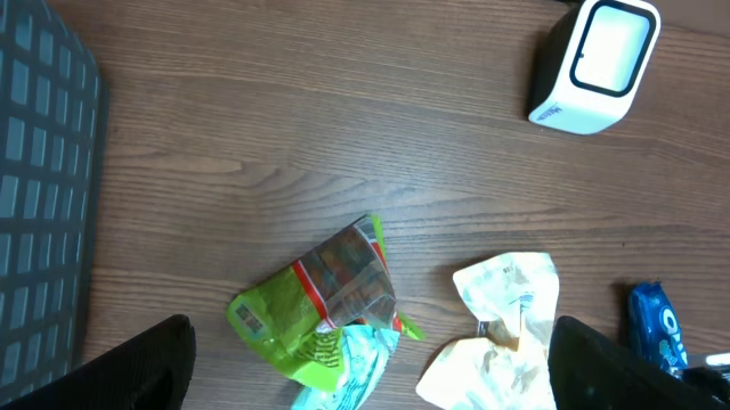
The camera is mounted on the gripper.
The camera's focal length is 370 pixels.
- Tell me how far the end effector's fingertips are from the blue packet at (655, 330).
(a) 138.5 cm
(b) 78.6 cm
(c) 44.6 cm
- (c)
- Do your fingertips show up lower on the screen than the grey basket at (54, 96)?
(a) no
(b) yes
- (b)
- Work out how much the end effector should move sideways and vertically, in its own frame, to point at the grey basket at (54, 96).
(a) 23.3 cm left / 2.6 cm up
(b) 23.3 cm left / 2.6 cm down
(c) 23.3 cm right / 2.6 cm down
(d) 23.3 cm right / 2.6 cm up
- (a)
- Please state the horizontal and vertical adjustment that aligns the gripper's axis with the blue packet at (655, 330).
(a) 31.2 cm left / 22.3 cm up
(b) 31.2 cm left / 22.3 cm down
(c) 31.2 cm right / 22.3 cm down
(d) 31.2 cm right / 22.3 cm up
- (c)
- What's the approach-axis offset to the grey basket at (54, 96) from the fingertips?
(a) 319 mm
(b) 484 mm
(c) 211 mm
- (c)
